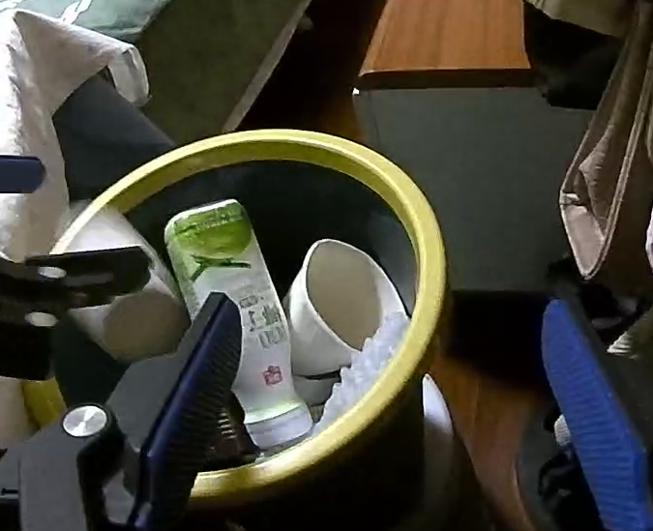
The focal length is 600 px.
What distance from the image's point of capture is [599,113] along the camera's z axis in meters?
0.29

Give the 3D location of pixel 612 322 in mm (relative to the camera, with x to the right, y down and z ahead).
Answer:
(354, 83, 684)

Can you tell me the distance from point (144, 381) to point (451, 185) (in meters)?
0.64

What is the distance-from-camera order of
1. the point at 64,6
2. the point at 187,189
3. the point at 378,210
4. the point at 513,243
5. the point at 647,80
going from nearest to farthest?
the point at 647,80
the point at 378,210
the point at 187,189
the point at 513,243
the point at 64,6

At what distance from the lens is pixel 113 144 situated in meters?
0.60

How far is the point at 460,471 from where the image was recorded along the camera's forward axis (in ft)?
1.61

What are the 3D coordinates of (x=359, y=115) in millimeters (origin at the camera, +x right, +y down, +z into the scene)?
(37, -170, 659)

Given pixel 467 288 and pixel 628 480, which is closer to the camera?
pixel 628 480

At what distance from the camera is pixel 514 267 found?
30.81 inches

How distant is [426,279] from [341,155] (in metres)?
0.11

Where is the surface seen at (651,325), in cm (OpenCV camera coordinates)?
(19.6, 4.4, 32.5)

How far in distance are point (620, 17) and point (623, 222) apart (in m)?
0.10

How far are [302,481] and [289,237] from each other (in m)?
0.20

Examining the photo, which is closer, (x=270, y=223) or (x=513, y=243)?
(x=270, y=223)

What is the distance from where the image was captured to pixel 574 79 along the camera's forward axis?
38.2 cm

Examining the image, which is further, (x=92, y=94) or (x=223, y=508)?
(x=92, y=94)

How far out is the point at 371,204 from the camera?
0.35 m

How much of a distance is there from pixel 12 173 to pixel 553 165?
561mm

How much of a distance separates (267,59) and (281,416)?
3.810ft

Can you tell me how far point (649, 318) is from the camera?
327 mm

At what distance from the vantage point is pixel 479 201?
27.81 inches

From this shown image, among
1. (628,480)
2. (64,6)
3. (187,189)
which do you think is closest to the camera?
(628,480)

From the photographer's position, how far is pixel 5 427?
0.24 meters
